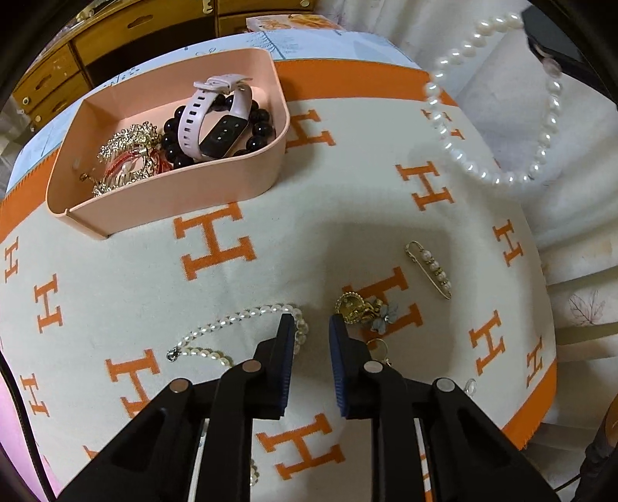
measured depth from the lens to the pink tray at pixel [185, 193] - 11.9 centimetres.
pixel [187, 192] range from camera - 11.9 centimetres.
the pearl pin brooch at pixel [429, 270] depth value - 15.9 centimetres.
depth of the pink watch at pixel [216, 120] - 15.9 centimetres.
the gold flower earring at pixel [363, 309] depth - 14.2 centimetres.
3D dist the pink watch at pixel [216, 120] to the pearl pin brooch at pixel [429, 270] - 20.4 centimetres.
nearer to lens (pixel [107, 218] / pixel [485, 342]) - Pixel [107, 218].
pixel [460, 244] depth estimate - 17.0 centimetres.
